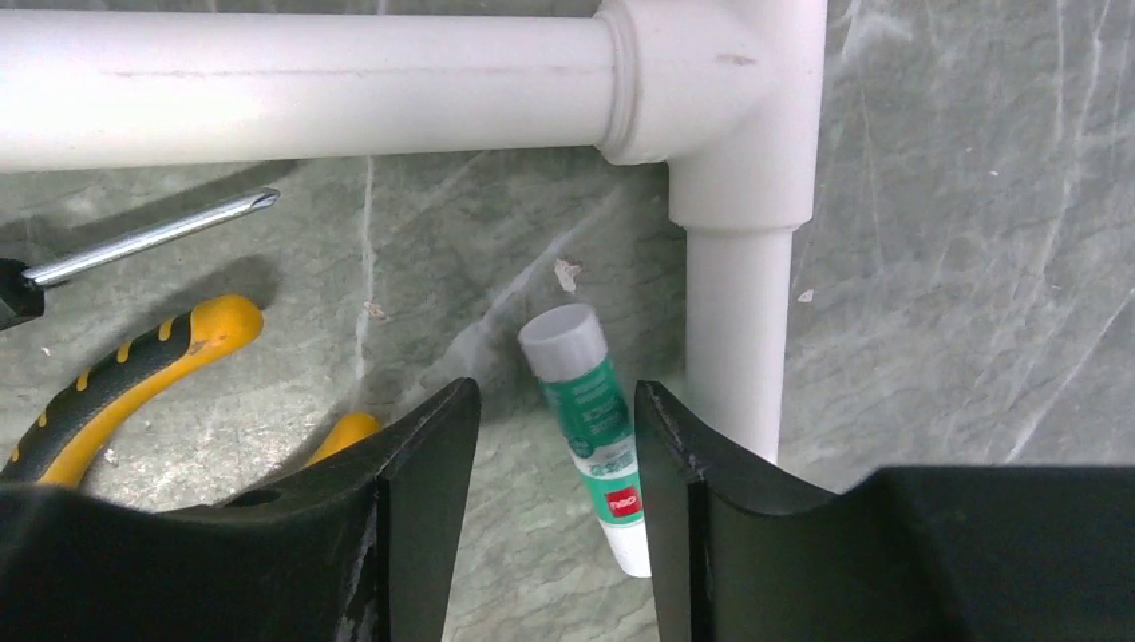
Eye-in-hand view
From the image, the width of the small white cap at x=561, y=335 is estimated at 1.9 cm.
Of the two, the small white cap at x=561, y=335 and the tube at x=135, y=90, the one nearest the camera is the tube.
